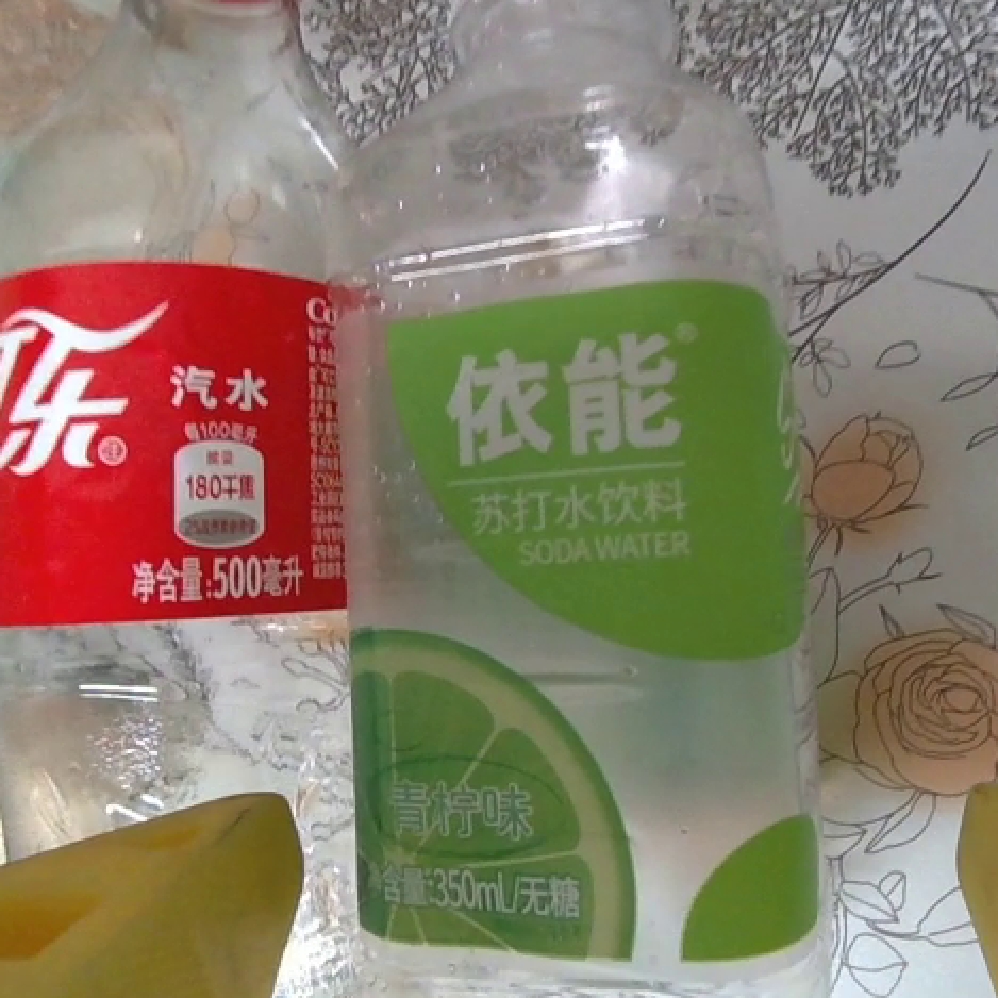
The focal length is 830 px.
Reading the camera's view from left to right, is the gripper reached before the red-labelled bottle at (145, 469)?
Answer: no
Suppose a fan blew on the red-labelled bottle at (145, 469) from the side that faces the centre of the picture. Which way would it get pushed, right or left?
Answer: left
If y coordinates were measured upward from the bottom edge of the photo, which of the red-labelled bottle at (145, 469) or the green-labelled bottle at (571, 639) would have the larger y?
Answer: the red-labelled bottle
